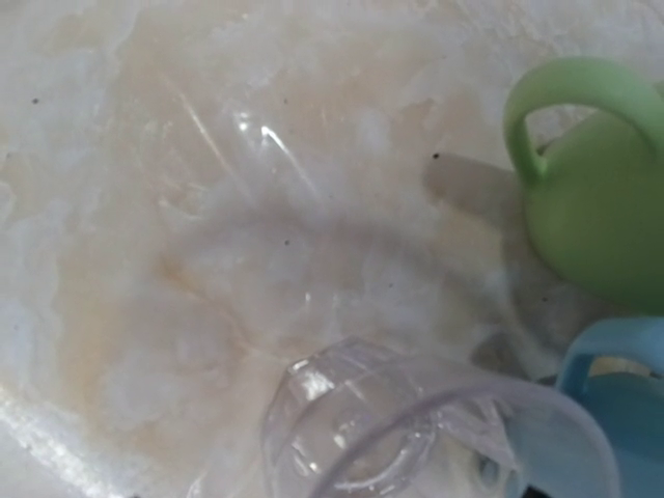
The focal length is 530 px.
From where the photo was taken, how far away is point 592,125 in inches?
6.25

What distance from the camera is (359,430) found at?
0.599ft

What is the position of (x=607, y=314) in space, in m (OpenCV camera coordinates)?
(0.123, 0.029, 0.216)

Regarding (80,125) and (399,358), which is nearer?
(80,125)

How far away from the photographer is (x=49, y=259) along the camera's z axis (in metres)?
0.163

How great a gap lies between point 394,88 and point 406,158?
0.086ft

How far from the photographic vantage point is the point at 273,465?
18.2 centimetres

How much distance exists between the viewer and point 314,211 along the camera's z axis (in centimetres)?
18.3

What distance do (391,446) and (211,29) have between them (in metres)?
0.163

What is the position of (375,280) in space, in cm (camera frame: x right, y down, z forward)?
(1.7, 1.1, 18.9)

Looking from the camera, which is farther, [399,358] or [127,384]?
[399,358]

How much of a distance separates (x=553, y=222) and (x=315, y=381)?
3.94 inches

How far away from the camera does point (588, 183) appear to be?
15.2 cm

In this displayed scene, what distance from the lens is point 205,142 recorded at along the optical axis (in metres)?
0.174

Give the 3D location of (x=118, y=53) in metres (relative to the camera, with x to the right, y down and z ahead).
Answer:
(-0.071, -0.066, 0.166)

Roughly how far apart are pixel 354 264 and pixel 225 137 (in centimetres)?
6.3

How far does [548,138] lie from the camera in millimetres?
206

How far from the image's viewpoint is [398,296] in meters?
0.192

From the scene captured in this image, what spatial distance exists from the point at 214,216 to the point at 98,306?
1.94 inches

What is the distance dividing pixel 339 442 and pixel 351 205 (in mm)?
85
